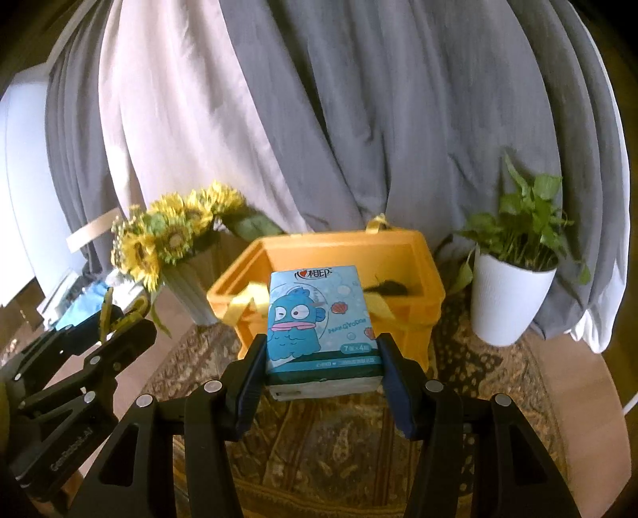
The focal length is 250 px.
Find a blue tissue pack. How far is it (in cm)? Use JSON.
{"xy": [322, 344], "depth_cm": 10.6}
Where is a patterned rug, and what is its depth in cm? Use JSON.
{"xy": [333, 457], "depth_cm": 23.0}
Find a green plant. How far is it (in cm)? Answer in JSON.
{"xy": [510, 236], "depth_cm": 26.4}
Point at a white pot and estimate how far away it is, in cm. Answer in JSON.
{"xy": [508, 295], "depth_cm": 26.4}
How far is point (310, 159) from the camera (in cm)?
38.5
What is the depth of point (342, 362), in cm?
9.9
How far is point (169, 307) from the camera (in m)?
0.553
